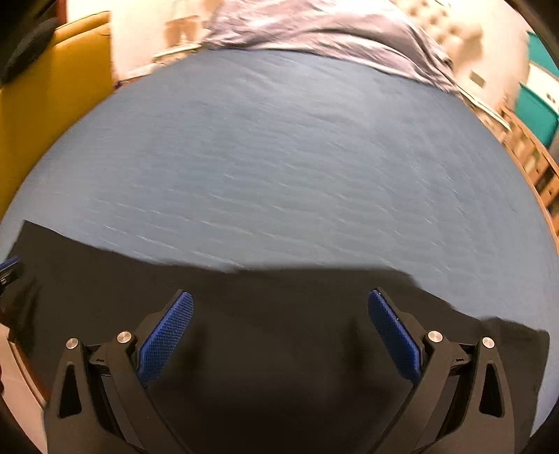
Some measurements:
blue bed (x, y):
column 279, row 157
